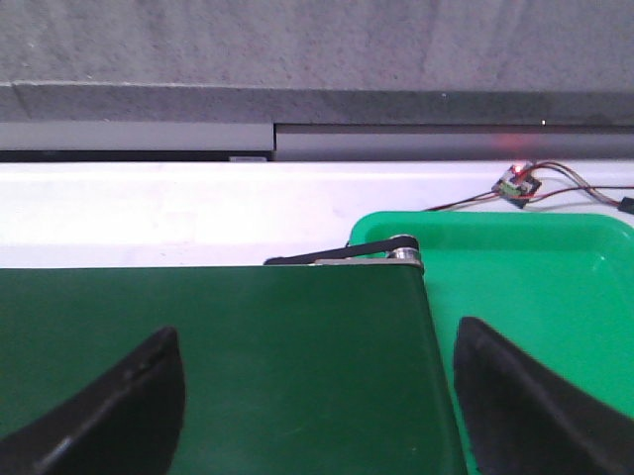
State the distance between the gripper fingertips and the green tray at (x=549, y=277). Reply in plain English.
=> I'd put it at 37.6 centimetres.
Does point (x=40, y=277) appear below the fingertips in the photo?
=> No.
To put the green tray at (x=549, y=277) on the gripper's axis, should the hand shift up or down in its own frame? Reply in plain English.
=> Move down.
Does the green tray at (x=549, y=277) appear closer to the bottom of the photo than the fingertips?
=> No.
